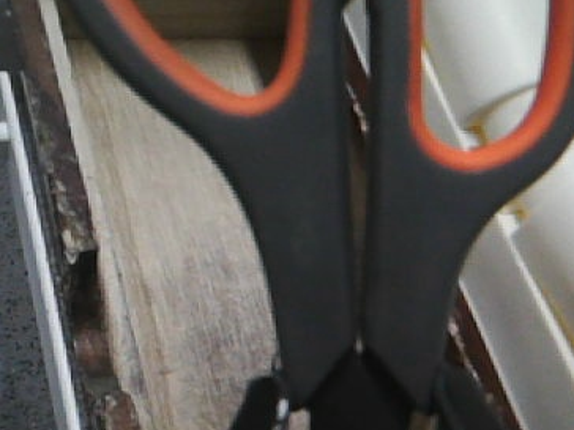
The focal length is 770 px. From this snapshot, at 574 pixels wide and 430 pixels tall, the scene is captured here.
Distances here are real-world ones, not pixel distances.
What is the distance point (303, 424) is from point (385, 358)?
18 millimetres

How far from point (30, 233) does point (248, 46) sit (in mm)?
152

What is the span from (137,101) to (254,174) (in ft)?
0.73

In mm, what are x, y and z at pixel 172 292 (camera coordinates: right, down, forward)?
(-40, 28, 279)

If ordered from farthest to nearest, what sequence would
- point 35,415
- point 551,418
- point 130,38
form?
point 35,415 > point 551,418 > point 130,38

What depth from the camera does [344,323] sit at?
0.331ft

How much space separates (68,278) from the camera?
0.21 metres

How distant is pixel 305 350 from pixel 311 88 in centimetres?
3.4

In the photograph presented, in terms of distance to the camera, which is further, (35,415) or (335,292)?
(35,415)

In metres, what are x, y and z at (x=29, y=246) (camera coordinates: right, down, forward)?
(-0.075, 0.009, 0.234)

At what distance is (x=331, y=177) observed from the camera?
104 mm

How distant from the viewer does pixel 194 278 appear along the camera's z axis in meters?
0.28

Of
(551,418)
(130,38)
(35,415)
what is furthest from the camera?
(35,415)

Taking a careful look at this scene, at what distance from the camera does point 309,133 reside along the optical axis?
103 mm

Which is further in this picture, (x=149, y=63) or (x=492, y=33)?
(x=492, y=33)

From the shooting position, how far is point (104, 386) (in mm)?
207

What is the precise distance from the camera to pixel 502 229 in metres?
0.19

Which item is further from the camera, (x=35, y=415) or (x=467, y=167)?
(x=35, y=415)

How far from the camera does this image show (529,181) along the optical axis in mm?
106

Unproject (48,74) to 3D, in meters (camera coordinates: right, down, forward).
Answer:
(-0.069, -0.041, 0.232)

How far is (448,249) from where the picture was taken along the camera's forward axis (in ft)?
0.34

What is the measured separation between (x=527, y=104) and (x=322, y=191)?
0.345 feet

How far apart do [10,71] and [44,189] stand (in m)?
0.05
